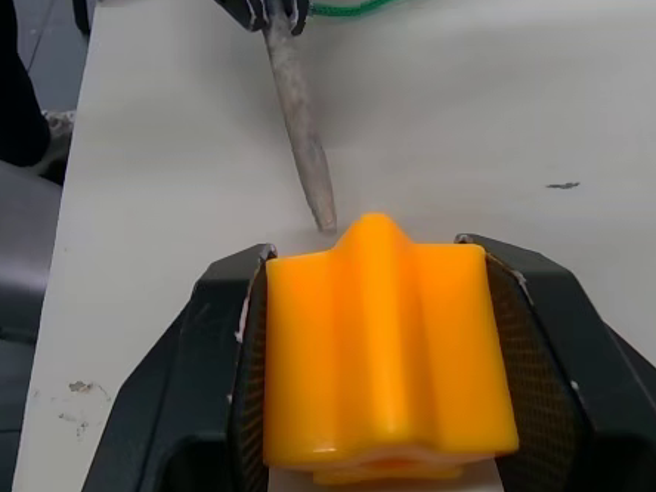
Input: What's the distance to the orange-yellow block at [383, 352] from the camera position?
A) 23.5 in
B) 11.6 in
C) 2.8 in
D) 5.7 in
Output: C) 2.8 in
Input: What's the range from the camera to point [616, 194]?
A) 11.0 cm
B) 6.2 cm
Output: A) 11.0 cm
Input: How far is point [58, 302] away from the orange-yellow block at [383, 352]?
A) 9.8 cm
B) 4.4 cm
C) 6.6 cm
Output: C) 6.6 cm
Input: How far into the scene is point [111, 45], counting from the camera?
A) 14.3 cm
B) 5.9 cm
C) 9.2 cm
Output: A) 14.3 cm
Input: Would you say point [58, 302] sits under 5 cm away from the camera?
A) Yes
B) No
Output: B) No
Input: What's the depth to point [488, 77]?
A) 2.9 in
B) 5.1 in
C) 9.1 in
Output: B) 5.1 in
